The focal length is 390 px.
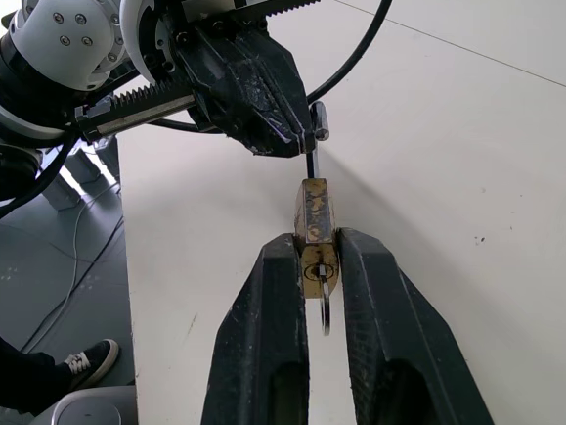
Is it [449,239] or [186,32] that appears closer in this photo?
[186,32]

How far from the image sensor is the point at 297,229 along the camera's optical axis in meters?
0.104

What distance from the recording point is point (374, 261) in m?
0.077

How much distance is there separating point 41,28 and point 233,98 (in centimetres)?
14.9

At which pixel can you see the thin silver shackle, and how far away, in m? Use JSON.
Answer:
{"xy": [312, 162], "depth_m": 0.112}

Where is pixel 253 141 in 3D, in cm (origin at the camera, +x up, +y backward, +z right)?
(2.1, -11.3, -0.8)

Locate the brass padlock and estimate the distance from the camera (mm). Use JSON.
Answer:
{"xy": [314, 231], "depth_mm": 97}

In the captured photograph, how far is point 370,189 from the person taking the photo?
0.286 meters

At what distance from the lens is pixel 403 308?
0.067 meters

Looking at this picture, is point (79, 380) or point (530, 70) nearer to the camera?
point (530, 70)

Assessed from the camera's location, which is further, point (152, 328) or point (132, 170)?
point (132, 170)

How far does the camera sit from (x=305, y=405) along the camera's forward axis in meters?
0.063

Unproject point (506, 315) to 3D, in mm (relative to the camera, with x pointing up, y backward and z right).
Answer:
(-53, -195, 114)

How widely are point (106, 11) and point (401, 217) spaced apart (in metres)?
0.210

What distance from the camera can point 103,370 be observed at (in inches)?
41.32

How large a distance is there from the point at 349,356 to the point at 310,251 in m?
0.029

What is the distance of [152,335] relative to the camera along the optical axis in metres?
0.255

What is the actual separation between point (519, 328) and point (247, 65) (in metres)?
0.179

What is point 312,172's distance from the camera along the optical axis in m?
0.113
